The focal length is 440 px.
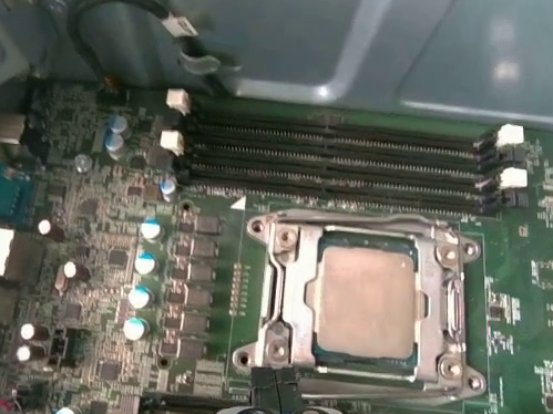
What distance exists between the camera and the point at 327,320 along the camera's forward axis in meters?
0.18

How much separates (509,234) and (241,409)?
0.15 metres

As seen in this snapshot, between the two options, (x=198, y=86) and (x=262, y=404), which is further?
(x=198, y=86)

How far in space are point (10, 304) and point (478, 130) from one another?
221 millimetres

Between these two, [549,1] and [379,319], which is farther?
[379,319]

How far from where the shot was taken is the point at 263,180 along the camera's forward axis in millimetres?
196

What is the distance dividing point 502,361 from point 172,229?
5.87 inches

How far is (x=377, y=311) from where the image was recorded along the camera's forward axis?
0.587 ft

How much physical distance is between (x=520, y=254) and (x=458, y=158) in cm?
5.0

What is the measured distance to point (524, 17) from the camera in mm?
155

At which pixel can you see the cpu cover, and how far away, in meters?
(439, 292), 0.185 meters

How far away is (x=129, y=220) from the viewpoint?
188 millimetres

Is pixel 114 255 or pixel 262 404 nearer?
pixel 262 404

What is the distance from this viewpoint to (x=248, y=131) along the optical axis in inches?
8.07

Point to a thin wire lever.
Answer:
[359,217]

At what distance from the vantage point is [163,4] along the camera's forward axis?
0.533 ft

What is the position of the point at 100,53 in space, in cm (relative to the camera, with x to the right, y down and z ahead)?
(-7.6, -6.6, 18.4)

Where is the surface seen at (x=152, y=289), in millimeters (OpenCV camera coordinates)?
(-52, 35, 180)

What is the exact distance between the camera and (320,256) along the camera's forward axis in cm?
18.6
